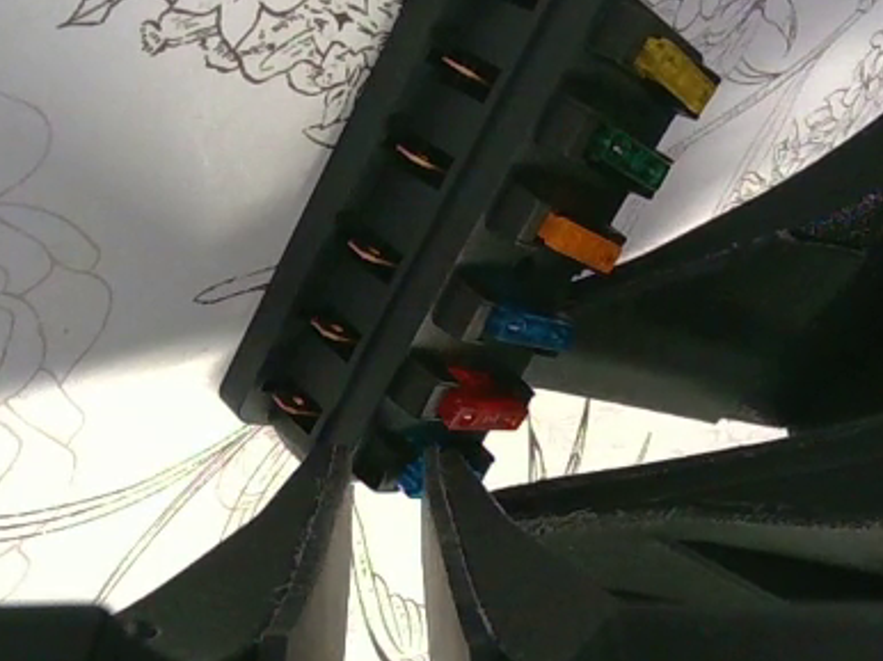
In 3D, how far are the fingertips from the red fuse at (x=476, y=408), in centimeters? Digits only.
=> 2.2
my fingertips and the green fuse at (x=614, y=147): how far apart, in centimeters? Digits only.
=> 6.5
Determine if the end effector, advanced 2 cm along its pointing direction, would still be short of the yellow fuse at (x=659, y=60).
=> Yes.
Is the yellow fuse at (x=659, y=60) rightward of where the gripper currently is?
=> Yes.
